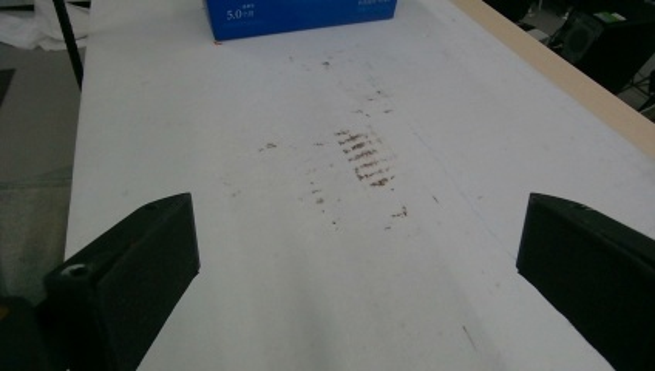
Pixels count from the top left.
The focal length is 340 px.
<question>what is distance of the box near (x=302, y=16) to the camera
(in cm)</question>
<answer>Close to 42.0 centimeters.</answer>
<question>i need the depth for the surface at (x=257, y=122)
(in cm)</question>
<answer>Approximately 32.3 centimeters.</answer>
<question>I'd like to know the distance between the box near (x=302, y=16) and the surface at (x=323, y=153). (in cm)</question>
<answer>I'd say 21.9 centimeters.</answer>
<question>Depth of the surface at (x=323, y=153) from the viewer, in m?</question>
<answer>Roughly 0.303 meters from the viewpoint.</answer>
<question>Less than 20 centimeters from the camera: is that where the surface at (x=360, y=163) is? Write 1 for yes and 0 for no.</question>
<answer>0</answer>
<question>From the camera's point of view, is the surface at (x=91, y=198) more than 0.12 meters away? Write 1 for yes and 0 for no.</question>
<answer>1</answer>
